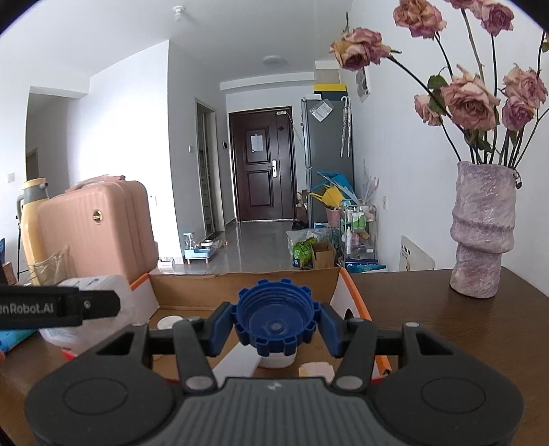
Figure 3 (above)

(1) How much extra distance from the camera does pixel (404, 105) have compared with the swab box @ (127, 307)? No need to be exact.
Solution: 93 cm
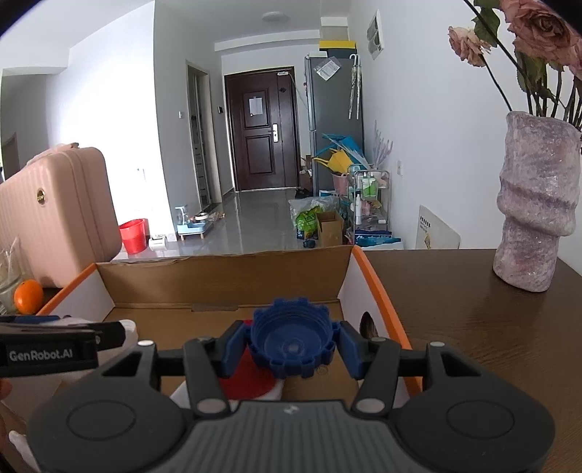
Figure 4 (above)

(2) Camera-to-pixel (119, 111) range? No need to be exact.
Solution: 203 cm
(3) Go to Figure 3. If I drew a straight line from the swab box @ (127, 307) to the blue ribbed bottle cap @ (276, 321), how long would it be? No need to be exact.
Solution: 12 cm
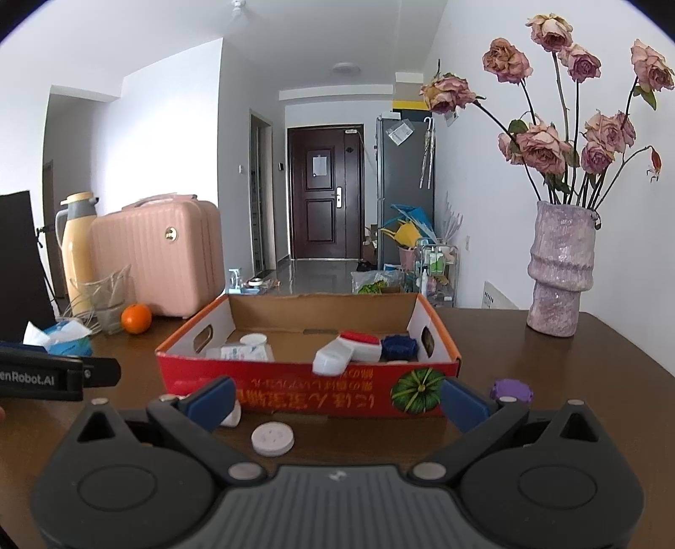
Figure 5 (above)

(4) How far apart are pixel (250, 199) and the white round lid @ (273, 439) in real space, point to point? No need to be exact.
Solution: 361 cm
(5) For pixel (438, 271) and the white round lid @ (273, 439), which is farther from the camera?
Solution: Pixel (438, 271)
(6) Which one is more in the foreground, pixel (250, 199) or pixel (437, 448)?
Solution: Pixel (437, 448)
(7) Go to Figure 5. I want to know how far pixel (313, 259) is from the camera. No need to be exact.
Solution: 499 cm
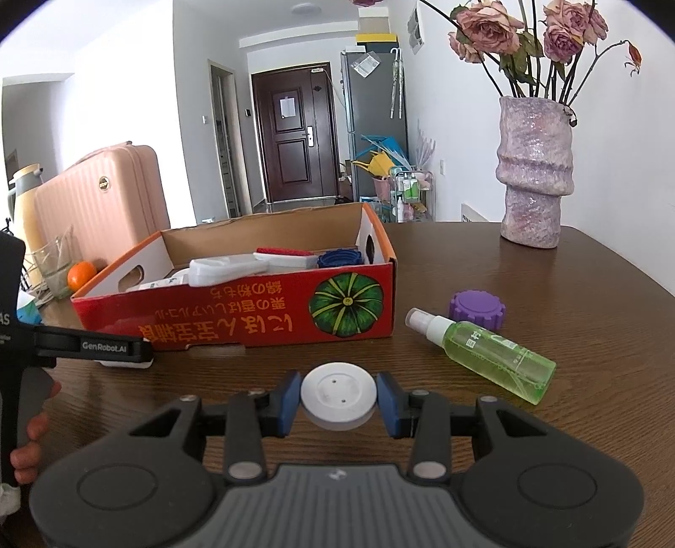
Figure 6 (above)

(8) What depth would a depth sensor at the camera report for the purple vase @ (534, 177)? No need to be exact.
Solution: 37 cm
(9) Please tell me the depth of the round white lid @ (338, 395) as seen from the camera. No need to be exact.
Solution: 13 cm
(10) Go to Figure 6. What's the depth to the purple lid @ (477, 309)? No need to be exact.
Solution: 26 cm
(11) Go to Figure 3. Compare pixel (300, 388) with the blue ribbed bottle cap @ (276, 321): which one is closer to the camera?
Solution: Pixel (300, 388)
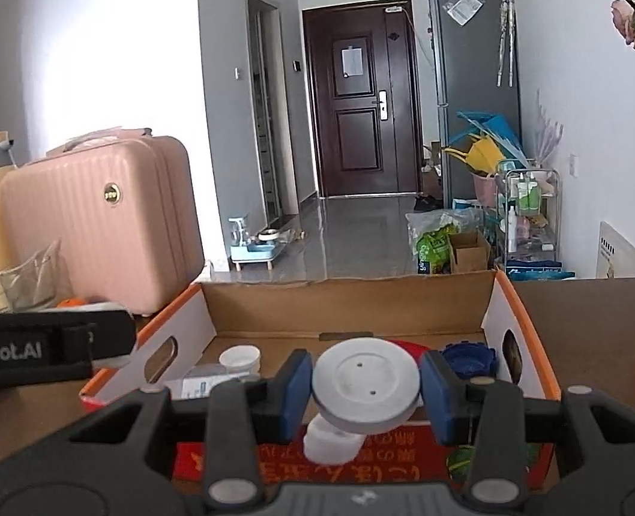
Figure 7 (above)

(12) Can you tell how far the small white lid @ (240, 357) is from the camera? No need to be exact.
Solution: 43 cm
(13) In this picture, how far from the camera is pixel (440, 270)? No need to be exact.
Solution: 252 cm
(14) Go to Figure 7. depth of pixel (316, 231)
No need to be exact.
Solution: 380 cm
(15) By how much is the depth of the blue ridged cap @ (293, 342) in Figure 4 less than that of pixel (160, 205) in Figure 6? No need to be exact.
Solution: 41 cm
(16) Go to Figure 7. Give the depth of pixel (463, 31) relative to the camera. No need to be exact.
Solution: 257 cm
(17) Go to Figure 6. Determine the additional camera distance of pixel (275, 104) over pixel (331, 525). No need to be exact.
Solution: 388 cm
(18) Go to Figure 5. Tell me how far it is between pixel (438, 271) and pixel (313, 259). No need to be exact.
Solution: 327 cm
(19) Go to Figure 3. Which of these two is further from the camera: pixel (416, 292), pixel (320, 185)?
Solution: Pixel (320, 185)
